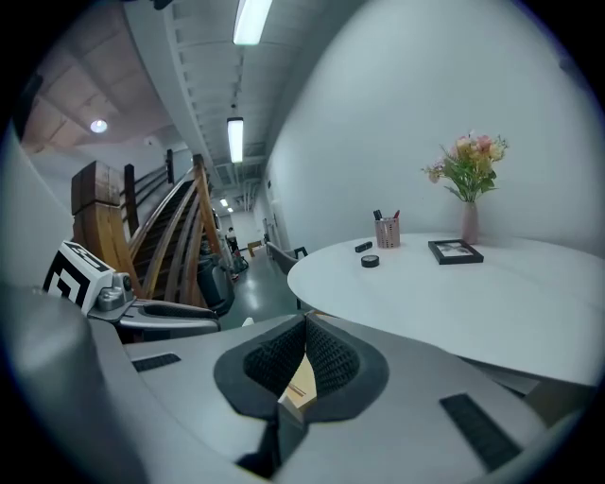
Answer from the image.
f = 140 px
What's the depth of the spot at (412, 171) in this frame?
521 millimetres.
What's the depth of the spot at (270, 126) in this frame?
2037 millimetres.
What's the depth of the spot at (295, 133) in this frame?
1396 millimetres.
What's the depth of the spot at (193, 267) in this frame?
1322 millimetres.
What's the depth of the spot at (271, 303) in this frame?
1740 millimetres.
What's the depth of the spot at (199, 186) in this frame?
1948 millimetres.
